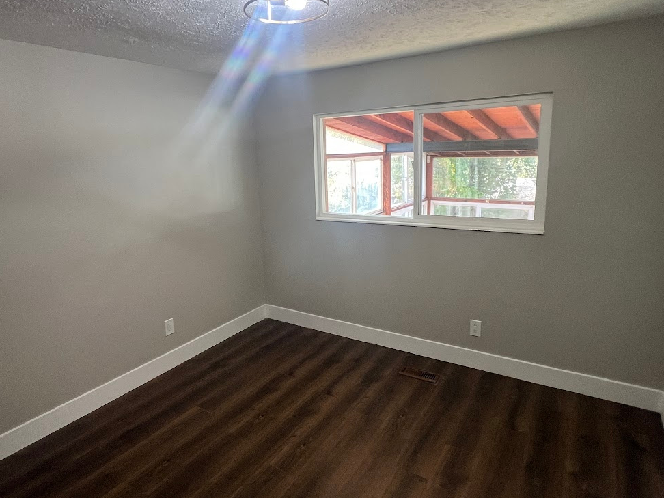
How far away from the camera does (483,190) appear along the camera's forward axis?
9.19ft

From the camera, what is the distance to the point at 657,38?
81.8 inches

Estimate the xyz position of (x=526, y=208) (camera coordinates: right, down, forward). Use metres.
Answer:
(1.30, -0.29, 2.67)

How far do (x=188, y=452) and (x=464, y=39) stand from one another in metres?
2.96

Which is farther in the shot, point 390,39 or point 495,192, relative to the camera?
point 495,192

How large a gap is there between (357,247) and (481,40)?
1.74 metres

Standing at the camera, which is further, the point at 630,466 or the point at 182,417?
the point at 182,417

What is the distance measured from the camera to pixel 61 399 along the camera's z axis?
237 centimetres

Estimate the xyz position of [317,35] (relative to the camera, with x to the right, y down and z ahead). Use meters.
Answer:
(-0.09, -1.22, 2.13)

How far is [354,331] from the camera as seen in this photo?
3.49m

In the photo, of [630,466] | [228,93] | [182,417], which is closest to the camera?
[630,466]

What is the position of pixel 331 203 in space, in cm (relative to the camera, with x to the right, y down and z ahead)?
(-2, -43, 352)

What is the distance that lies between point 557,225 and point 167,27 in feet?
8.38

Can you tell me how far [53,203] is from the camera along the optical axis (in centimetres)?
223

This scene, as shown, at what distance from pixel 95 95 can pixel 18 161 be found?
62 centimetres

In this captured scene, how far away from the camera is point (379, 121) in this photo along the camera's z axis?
10.6 feet

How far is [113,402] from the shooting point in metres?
2.63

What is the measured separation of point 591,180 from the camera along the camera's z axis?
2.38 meters

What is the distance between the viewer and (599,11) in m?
1.97

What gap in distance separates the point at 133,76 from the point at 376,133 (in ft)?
6.38

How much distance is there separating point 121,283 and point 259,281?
56.3 inches

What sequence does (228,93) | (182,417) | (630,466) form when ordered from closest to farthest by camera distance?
(630,466), (182,417), (228,93)
